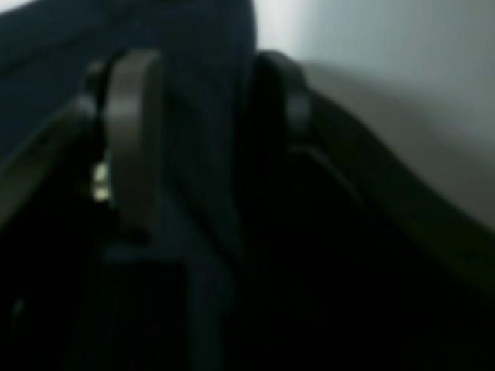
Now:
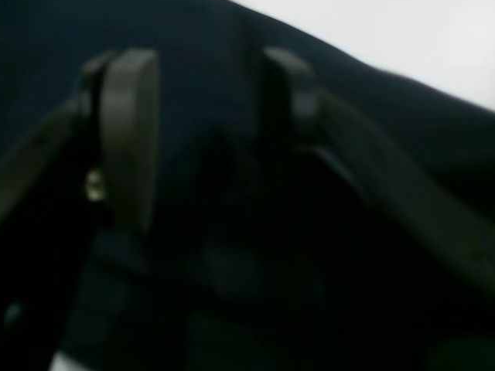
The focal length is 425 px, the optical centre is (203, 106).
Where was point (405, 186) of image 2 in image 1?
on the gripper
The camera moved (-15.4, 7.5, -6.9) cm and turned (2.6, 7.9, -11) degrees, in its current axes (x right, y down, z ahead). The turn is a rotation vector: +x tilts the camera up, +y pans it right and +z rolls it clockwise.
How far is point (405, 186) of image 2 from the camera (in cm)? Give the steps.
In image 1: it moves with the camera, so can't triangulate
Depth ~ 6.6 cm
